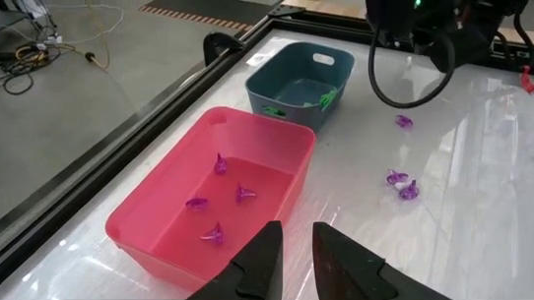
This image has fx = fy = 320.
> how far is the teal bin located at x=298, y=60 off the gripper line vertically in the hand cam
6.1 cm up
> How far the fingers are from the pink bin located at x=276, y=145?
About 25.2 cm
> The teal bin located at x=298, y=60 is how far from the camera?
About 47.8 cm
